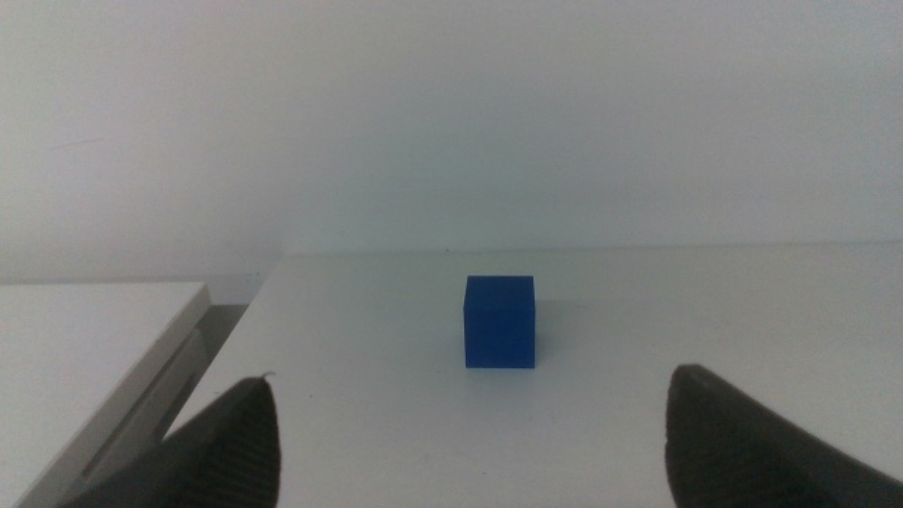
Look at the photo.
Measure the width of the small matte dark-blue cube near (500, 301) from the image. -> 5 cm
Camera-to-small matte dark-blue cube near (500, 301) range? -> 44 cm
